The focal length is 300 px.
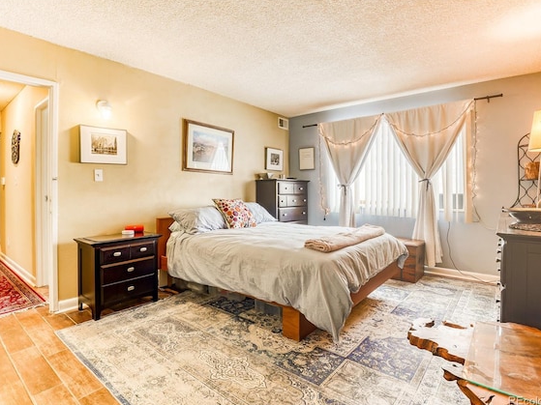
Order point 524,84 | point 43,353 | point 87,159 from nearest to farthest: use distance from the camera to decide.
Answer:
point 43,353, point 87,159, point 524,84

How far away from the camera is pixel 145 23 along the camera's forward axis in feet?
8.22

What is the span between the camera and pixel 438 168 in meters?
4.13

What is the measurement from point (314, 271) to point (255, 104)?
3573mm

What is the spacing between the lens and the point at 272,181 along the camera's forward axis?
4.77m

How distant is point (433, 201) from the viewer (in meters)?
4.14

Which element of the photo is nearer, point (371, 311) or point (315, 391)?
point (315, 391)

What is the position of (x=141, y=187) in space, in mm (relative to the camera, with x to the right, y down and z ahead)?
(-1536, -185, 3498)

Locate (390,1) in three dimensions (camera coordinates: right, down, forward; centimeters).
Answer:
(89, -150, 225)

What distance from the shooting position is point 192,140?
402cm

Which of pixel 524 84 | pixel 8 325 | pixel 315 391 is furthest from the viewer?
pixel 524 84

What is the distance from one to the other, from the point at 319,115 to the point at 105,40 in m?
3.58

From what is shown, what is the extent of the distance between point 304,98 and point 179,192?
2389mm

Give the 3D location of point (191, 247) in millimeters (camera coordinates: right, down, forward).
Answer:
(-819, 468, 3035)

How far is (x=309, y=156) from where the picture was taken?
18.1 feet

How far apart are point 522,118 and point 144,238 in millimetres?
4562

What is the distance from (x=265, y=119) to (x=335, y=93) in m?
1.37

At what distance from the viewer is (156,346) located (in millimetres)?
2168

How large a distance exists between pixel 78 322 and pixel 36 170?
1.97 meters

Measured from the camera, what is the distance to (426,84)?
159 inches

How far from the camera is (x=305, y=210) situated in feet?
17.6

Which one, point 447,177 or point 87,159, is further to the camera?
point 447,177
